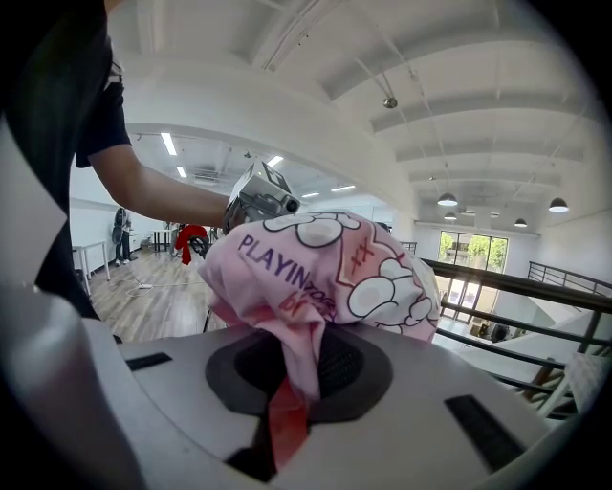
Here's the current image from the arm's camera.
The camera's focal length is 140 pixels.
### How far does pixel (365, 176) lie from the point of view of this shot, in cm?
296.5 cm

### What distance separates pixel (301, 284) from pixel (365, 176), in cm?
354.8 cm

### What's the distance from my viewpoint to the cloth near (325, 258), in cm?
8.7 cm

